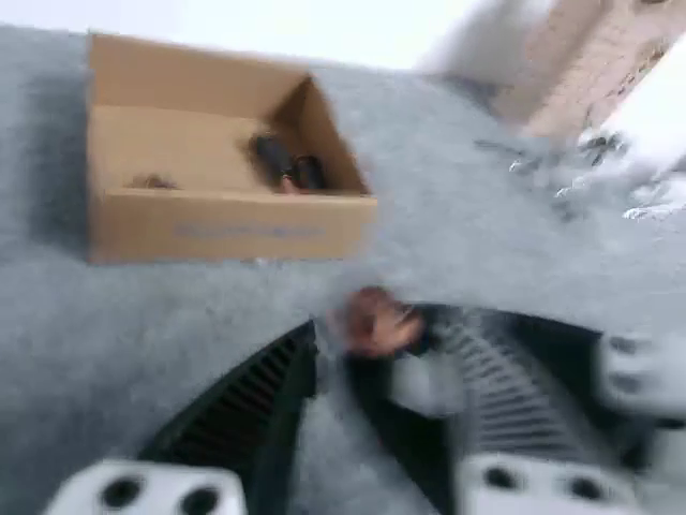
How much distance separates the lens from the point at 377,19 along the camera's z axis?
0.508 meters

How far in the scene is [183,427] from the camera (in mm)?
85

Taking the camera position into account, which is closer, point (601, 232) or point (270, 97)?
point (270, 97)

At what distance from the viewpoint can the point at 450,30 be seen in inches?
22.20

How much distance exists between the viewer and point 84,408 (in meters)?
0.200

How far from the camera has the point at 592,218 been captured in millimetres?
431

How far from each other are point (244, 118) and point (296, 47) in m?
0.171

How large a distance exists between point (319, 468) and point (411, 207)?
0.202 meters

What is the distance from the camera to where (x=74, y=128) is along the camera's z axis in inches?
11.80

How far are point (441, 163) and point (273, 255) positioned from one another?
19.3 centimetres

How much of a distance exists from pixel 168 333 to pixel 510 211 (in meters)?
0.283

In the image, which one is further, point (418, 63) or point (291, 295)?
point (418, 63)

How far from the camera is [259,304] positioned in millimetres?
260

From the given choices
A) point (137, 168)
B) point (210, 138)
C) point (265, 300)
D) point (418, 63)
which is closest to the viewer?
point (265, 300)

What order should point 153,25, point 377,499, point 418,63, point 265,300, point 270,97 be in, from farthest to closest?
1. point 418,63
2. point 153,25
3. point 270,97
4. point 265,300
5. point 377,499

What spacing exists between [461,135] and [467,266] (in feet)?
0.554

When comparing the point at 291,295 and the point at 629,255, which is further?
the point at 629,255

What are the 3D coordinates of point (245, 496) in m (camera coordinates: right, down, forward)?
(-0.015, 0.037, 0.076)

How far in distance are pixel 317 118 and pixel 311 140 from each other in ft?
0.054

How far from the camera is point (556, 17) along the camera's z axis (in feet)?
1.640

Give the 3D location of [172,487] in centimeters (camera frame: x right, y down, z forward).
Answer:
(-2.5, 3.3, 7.0)

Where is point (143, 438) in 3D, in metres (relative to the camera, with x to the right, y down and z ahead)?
(-0.083, 0.074, 0.200)

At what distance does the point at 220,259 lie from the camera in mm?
271
